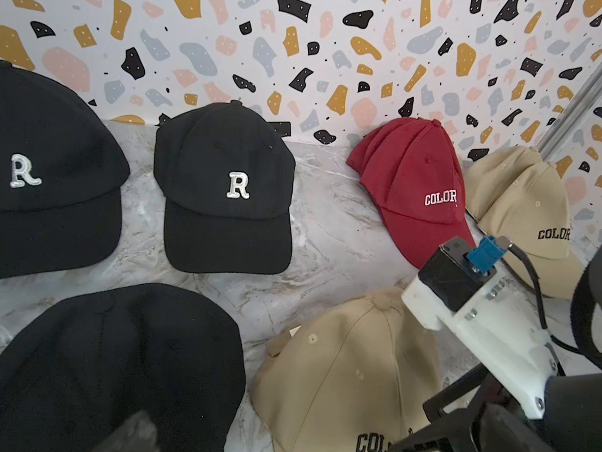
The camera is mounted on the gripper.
### To set a cup at the far right of the pair in the image, next to which object should it go, the corner tan cap seen at (348, 382) or the back black cap seen at (123, 351)?
A) the back black cap B) the corner tan cap
B

### Should a rope on the back black cap seen at (123, 351) be pulled rightwards to centre it in the frame?
A) no B) yes
B

